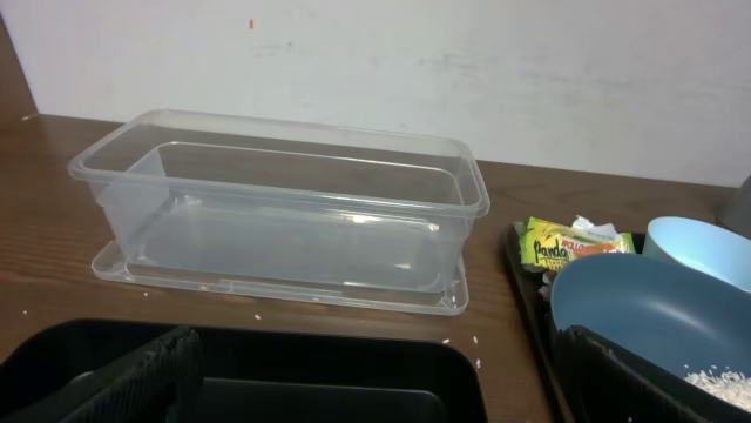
Centering the claw on the black tray @ 283,376 means moving it 0.063 metres to the left and 0.139 metres down.
Measured against the claw, the snack wrapper lies right.
Along where the gripper points, the separation between its tips and the snack wrapper is 0.231 metres.
The depth of the black tray @ 283,376 is 0.256 metres.
